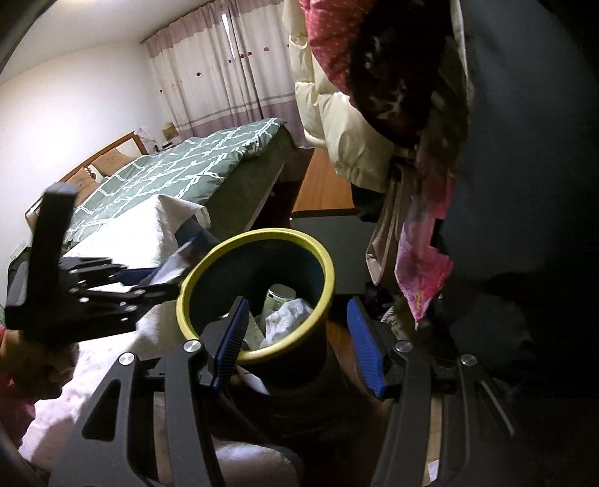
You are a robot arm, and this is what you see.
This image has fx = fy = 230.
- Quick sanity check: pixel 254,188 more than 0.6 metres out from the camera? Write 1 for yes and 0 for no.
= 1
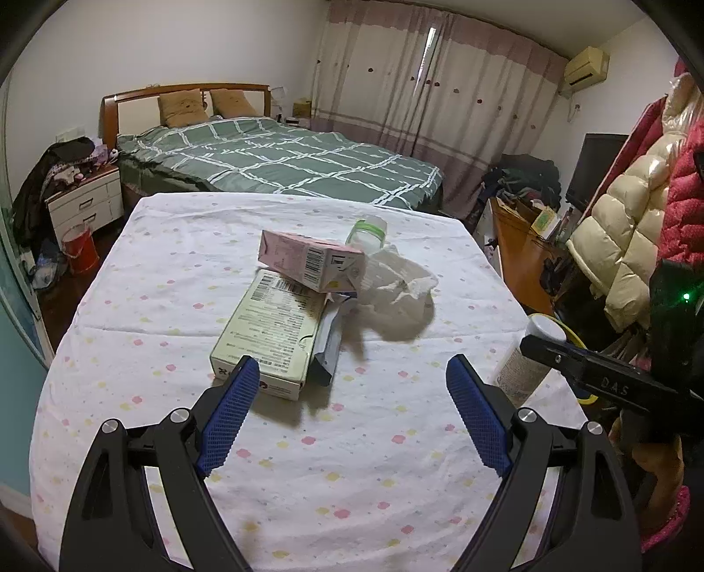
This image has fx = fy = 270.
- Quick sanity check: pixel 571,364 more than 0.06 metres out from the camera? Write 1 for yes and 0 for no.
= 1
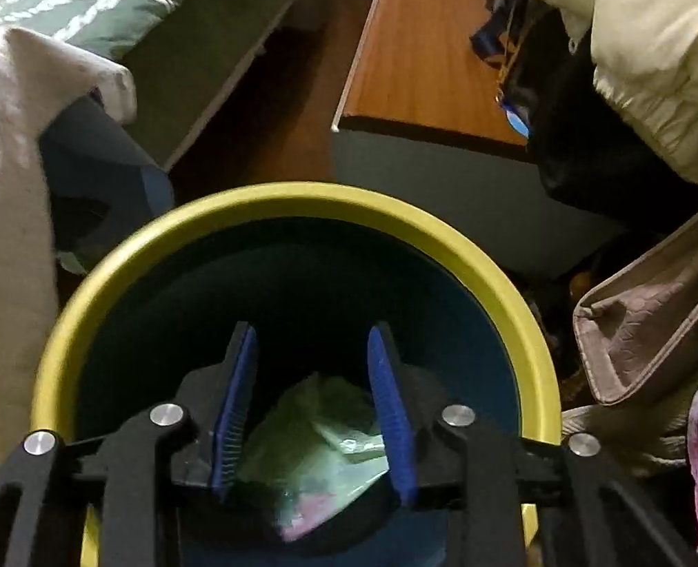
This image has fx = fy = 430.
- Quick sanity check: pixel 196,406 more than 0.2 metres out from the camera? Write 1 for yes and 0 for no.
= 0
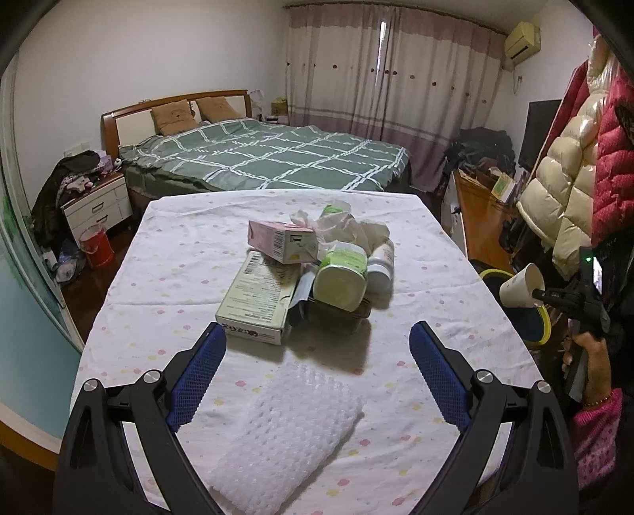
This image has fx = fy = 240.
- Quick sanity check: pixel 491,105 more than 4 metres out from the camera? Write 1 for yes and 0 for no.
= 0
